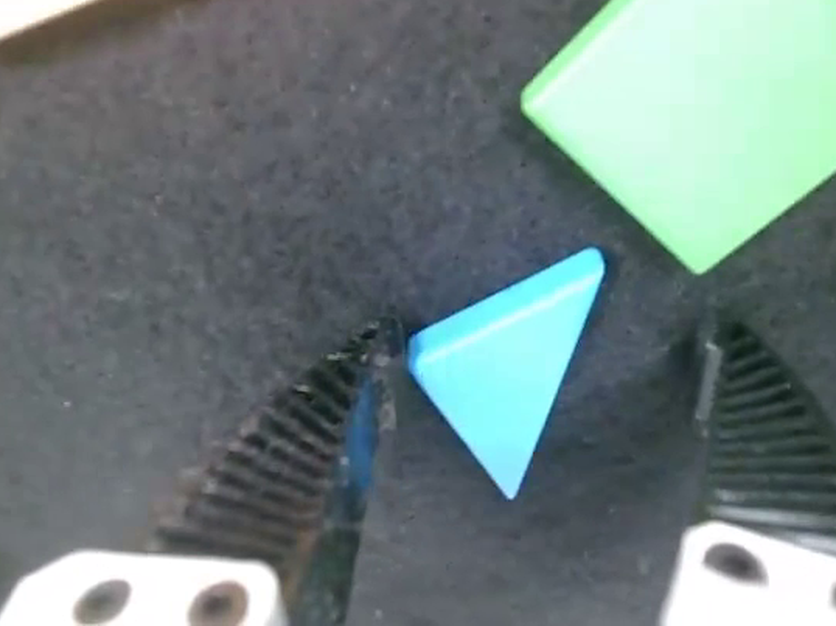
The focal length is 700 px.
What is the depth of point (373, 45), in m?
0.10
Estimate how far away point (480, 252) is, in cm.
10.9
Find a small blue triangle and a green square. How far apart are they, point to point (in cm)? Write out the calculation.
Small blue triangle: pixel (502, 372), depth ≈ 11.1 cm
Green square: pixel (728, 159), depth ≈ 9.3 cm
Difference across the image ≈ 4.2 cm
Depth difference = 11.1 - 9.3 = 1.8 cm
Distance = sqrt(difference across the image^2 + depth difference^2) = sqrt(4.2^2 + 1.8^2) = 4.6 cm
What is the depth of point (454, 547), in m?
0.14
